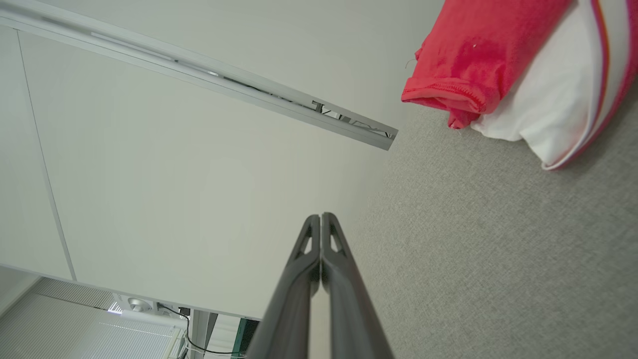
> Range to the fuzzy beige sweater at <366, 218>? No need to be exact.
I can't spot any fuzzy beige sweater.
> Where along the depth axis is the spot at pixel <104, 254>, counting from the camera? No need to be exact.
93 cm
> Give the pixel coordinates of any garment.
<479, 54>
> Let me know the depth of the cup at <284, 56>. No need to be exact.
I can't see the cup here.
